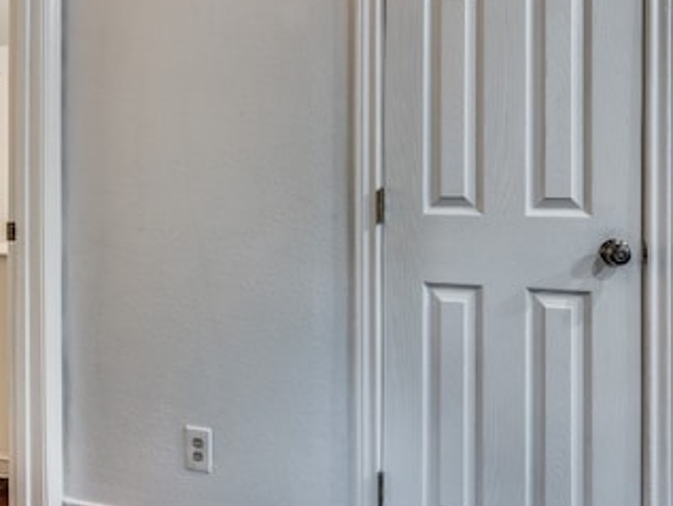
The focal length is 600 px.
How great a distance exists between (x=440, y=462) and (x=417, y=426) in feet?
0.34

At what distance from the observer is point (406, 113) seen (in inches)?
59.9

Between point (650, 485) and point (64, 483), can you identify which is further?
point (64, 483)

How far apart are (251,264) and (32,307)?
0.68 metres

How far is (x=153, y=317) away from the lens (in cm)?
178

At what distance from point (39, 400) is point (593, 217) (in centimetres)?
163

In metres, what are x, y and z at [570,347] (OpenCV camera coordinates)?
(0.55, 0.22, 1.49)

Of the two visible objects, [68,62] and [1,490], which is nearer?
[68,62]

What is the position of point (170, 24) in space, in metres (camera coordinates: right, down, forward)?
(-0.49, -0.67, 1.66)

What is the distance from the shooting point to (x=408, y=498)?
163 centimetres

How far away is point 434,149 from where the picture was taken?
152cm

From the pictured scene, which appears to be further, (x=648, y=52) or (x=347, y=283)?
(x=347, y=283)

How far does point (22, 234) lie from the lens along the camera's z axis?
175 centimetres

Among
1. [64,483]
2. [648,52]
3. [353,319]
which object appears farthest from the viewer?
[64,483]

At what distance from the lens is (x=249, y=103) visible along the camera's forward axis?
162cm

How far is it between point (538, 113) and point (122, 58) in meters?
1.19

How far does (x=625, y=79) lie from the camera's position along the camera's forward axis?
139 centimetres

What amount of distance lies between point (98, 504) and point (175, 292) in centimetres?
72

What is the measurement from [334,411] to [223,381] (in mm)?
330

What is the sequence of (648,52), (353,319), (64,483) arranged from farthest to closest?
(64,483) → (353,319) → (648,52)

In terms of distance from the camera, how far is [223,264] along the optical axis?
1.71 meters

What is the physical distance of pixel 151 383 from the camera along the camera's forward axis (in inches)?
71.3

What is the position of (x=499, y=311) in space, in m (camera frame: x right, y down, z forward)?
(0.40, 0.14, 1.52)
